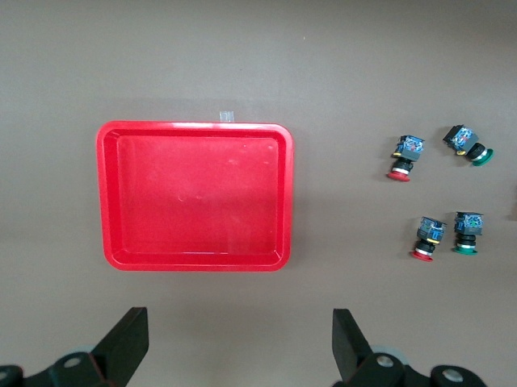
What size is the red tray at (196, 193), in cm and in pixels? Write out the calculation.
Actual size ≈ 33.0 cm
Edges: (100, 195), (291, 198)
Size in the image = √((291 - 100)² + (198 - 195)²) = 191 px
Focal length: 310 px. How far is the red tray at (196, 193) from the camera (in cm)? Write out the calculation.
Depth = focal length × actual size / size in the image = 310 × 33.0 / 191 = 53.6 cm
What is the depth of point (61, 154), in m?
0.55
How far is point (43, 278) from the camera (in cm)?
58.4
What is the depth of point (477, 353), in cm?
64.4
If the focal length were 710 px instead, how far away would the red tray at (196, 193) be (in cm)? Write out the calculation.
Depth = focal length × actual size / size in the image = 710 × 33.0 / 191 = 122.7 cm
